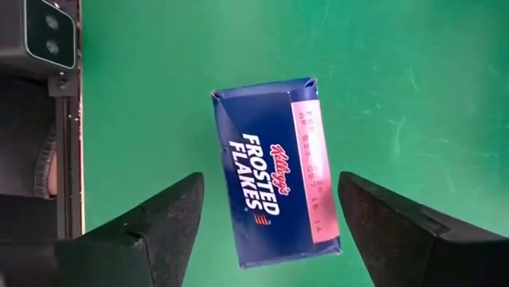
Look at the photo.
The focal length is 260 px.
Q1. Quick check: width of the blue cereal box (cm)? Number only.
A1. 3.7

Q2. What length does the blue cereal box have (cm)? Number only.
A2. 6.4

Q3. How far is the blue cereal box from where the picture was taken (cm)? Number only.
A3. 9.2

